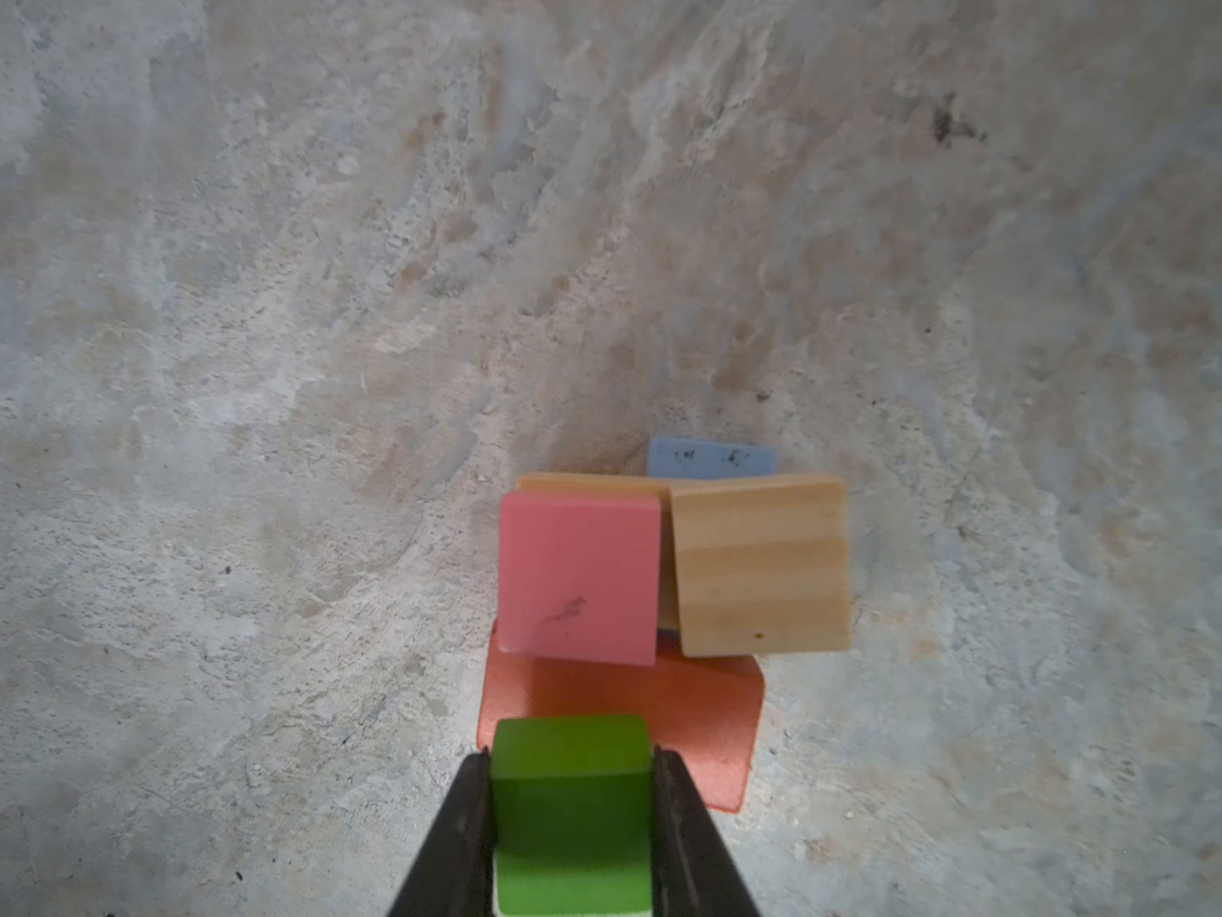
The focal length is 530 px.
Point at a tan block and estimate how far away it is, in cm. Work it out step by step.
Pixel: (761, 532)
Edge pixels: (757, 477), (766, 652)
Size in pixels = sqrt((766 - 757)**2 + (652 - 477)**2) = 175 px
True size ~ 3.0 cm
Depth = focal length * true size / size in pixels = 530 * 3.0 / 175 = 9.1 cm
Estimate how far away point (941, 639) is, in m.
0.14
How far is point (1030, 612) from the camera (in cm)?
13.2
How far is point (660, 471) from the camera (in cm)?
12.4
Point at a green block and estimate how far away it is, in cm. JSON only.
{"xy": [572, 768], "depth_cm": 9.3}
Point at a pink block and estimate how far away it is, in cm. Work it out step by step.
Pixel: (578, 555)
Edge pixels: (574, 659), (581, 494)
Size in pixels = sqrt((581 - 574)**2 + (659 - 494)**2) = 165 px
True size ~ 2.9 cm
Depth = focal length * true size / size in pixels = 530 * 2.9 / 165 = 9.3 cm
